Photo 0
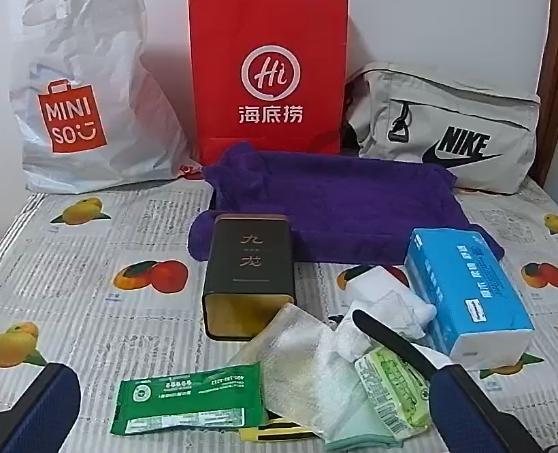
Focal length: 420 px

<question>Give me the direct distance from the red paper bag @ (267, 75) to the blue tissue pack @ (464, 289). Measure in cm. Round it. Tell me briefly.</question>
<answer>Best guess: 40 cm.</answer>
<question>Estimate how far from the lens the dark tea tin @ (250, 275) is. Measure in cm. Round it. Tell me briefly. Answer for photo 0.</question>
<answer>Close to 36 cm.</answer>
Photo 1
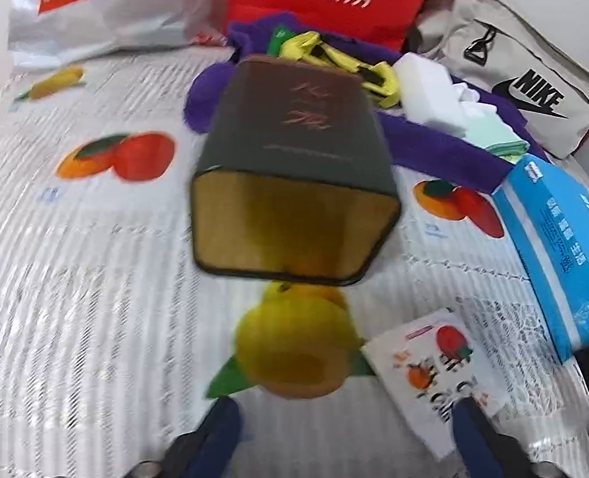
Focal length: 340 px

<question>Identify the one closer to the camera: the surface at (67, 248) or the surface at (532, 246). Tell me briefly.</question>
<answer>The nearer one is the surface at (67, 248).</answer>
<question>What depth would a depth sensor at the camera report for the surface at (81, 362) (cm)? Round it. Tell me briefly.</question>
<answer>About 12 cm from the camera.</answer>
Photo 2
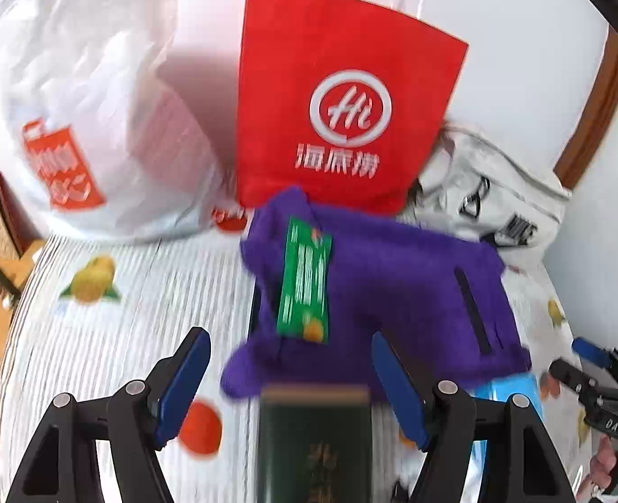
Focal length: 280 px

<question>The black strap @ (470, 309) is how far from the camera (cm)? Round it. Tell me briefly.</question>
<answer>That's 32 cm.</answer>
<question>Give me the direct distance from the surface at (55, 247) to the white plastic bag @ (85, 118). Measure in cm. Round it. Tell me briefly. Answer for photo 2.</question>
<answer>About 22 cm, straight-line.</answer>
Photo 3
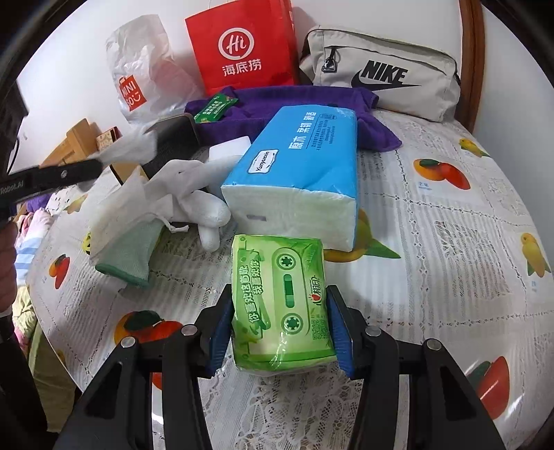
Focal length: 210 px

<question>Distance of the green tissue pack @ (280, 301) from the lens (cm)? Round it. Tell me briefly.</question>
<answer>Around 10 cm.</answer>
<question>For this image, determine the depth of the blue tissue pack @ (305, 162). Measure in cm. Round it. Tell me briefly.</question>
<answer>13 cm or so.</answer>
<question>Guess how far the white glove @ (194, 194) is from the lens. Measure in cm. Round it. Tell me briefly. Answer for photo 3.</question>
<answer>That's 16 cm.</answer>
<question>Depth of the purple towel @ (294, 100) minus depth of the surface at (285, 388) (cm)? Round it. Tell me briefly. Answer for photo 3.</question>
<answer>28 cm more distance.</answer>
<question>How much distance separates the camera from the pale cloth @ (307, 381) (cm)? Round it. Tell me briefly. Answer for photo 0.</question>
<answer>I'd estimate 30 cm.</answer>
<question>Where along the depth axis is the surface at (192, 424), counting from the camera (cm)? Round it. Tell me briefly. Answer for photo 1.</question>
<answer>It's about 11 cm away.</answer>
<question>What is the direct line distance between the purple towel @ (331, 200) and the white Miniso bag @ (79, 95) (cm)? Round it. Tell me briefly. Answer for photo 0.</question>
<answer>~37 cm</answer>
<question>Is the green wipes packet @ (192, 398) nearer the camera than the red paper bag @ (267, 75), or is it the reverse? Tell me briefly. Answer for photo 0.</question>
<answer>I'd say the green wipes packet.</answer>
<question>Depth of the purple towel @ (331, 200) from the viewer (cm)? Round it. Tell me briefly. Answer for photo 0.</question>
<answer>59 cm.</answer>
